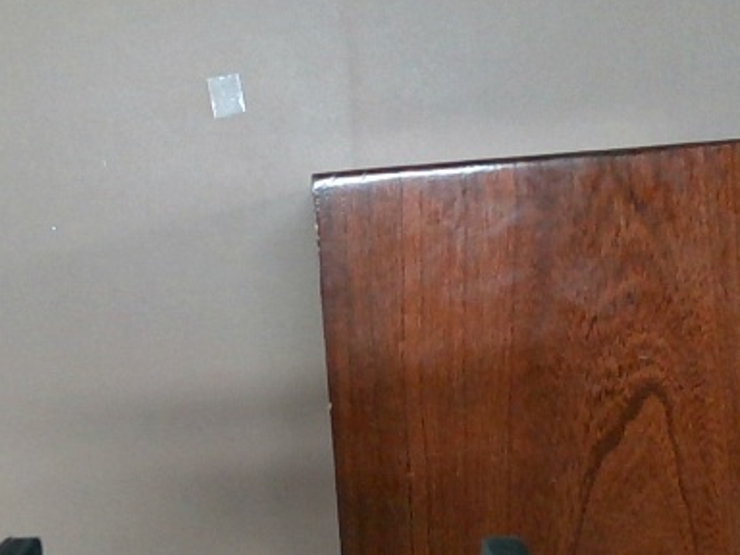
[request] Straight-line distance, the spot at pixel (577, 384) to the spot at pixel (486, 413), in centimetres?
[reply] Roughly 4.6 cm in a straight line.
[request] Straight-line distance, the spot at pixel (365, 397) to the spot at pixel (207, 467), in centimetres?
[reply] Roughly 25.9 cm in a straight line.
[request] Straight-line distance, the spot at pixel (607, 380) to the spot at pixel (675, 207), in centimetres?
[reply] Roughly 8.8 cm in a straight line.
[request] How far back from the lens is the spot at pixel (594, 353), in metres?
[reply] About 0.374 m from the camera.
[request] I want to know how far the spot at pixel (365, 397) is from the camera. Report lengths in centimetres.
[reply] Depth: 36.5 cm.
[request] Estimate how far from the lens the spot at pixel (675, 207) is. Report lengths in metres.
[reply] Roughly 0.372 m from the viewpoint.
